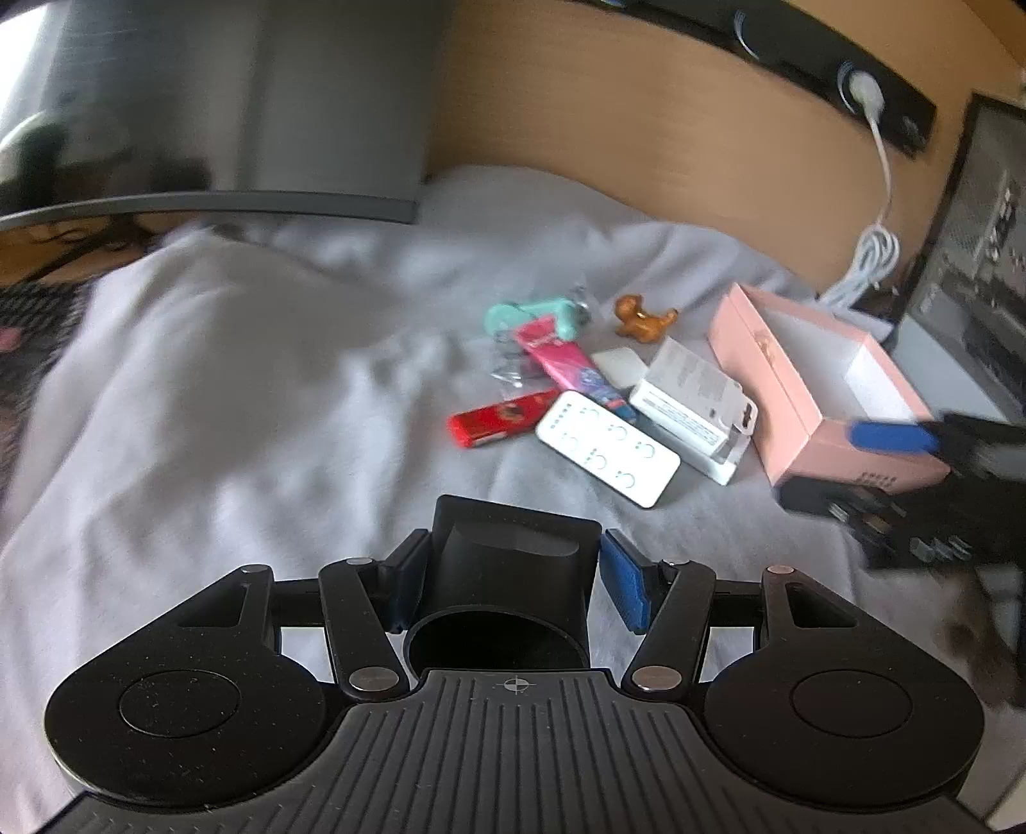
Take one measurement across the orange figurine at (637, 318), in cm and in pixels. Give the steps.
Real size ≈ 5.2 cm
Opposite edges: (614, 309), (668, 330)
Apparent size = √((668 − 614)² + (330 − 309)²) = 58 px
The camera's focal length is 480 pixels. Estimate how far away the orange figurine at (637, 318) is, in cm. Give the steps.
Depth = focal length × real size ÷ apparent size = 480 × 5.2 ÷ 58 = 43.0 cm
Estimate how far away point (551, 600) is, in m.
0.104
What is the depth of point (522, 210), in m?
0.384
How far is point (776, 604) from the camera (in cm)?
7.4
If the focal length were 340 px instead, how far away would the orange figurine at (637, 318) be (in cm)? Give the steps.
Depth = focal length × real size ÷ apparent size = 340 × 5.2 ÷ 58 = 30.5 cm
